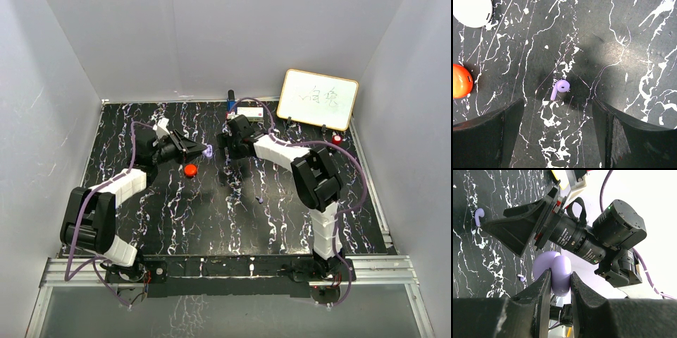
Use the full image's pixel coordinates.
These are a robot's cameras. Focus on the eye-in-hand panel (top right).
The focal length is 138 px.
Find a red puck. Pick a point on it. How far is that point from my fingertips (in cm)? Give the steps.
Where the fingertips would meet: at (557, 100), depth ≈ 14.9 cm
Red puck: at (460, 80), depth ≈ 18.5 cm
Forward = object depth - fingertip depth = 18.5 - 14.9 = 3.6 cm
Right of the fingertips ≈ -13.4 cm
Down from the fingertips ≈ -2.3 cm
Total distance = sqrt(forward^2 + right^2 + down^2) = sqrt(3.6^2 + (-13.4)^2 + (-2.3)^2) = 14.1 cm
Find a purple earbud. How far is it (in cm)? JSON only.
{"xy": [559, 87], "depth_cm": 16.7}
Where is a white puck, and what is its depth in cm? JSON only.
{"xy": [472, 10], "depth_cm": 15.9}
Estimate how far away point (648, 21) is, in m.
0.14
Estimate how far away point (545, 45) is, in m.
0.17
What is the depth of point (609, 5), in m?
0.15
